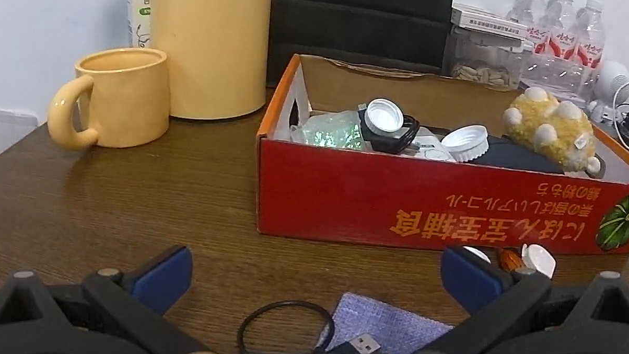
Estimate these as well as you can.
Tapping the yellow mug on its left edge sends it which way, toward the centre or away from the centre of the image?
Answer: toward the centre
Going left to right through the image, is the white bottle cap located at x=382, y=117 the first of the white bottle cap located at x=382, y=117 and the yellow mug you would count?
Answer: no
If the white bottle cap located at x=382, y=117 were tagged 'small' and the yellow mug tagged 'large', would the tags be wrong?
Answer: no
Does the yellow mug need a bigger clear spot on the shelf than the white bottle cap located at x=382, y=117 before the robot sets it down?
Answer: yes
